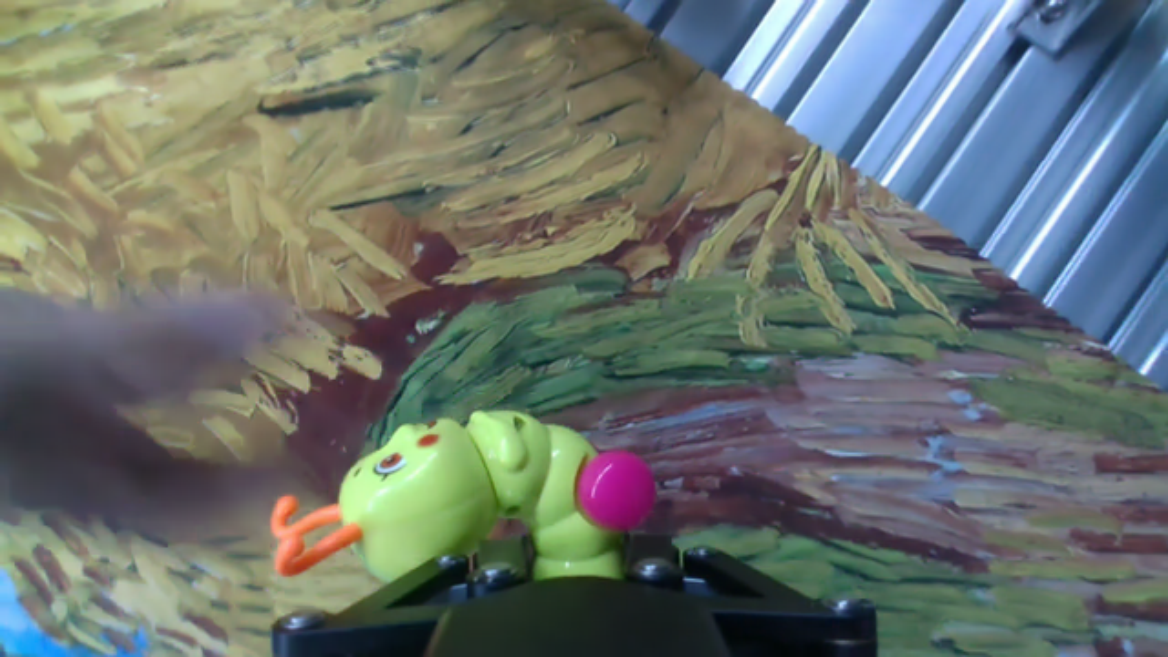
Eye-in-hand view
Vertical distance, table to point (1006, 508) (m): 0.000
